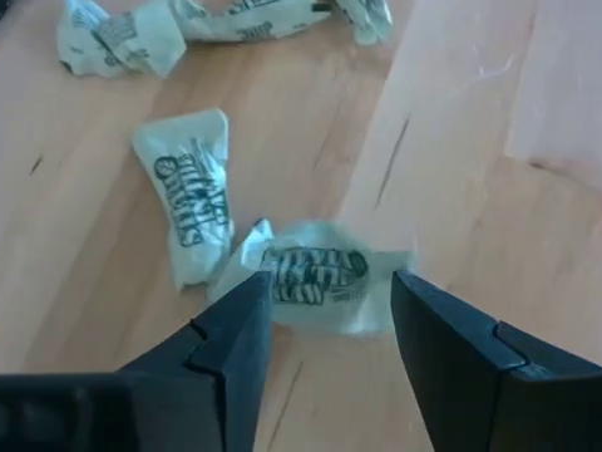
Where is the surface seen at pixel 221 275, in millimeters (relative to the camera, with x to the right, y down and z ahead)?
(-22, 14, 114)

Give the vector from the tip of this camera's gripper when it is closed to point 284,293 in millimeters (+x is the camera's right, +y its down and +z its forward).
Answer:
(-16, 0, 1)

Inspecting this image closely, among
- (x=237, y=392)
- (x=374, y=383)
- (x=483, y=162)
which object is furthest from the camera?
(x=483, y=162)

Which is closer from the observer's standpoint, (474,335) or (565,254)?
(474,335)

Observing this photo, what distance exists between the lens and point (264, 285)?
9.5 cm

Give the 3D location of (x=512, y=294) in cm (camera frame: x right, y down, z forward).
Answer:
(6.5, 2.1, 12.5)

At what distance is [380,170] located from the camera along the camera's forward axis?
0.135 meters

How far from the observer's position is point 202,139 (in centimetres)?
13.0

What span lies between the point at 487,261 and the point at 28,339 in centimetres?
13.9

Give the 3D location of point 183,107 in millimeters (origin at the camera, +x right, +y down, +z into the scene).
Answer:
(-40, -41, 139)

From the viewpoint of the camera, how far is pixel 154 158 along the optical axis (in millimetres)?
127

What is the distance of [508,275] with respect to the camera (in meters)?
0.127

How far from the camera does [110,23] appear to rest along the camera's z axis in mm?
131

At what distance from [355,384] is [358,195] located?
2.27 inches

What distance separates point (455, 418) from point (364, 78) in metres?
0.113

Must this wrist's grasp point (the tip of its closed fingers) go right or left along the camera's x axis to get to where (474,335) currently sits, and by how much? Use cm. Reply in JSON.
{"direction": "right", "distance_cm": 2.0}

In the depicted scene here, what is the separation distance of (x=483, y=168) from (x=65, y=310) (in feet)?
0.456

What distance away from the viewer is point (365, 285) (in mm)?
114

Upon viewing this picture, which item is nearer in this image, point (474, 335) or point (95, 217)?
point (474, 335)

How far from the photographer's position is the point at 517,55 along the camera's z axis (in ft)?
0.493

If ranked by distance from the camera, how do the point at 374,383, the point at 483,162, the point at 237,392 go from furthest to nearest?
the point at 483,162
the point at 374,383
the point at 237,392

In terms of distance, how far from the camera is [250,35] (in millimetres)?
143

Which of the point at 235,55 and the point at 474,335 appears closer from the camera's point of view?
the point at 474,335

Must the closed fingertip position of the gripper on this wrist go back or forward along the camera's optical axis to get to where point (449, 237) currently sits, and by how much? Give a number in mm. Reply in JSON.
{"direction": "forward", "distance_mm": 21}

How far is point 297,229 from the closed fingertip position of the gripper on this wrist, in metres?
0.026

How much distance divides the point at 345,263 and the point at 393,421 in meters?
0.047

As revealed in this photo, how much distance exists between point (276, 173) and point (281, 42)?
0.052 metres
